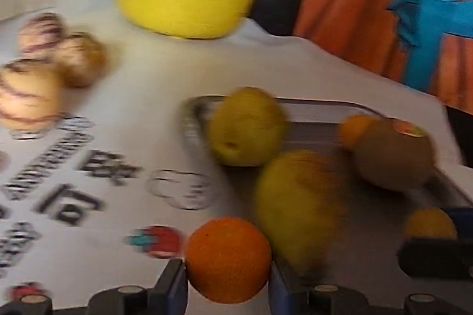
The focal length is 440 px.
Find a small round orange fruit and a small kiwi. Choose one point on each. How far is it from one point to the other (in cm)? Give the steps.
Small round orange fruit: pixel (228, 255), depth ≈ 14.1 cm
Small kiwi: pixel (393, 155), depth ≈ 30.0 cm
Difference across the image ≈ 12.4 cm
Depth difference = 30.0 - 14.1 = 15.9 cm
Total distance = sqrt(difference across the image^2 + depth difference^2) = sqrt(12.4^2 + 15.9^2) = 20.2 cm
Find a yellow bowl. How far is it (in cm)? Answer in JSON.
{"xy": [201, 2], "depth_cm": 46.7}
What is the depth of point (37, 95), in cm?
26.6
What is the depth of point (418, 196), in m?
0.324
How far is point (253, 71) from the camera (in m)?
0.479
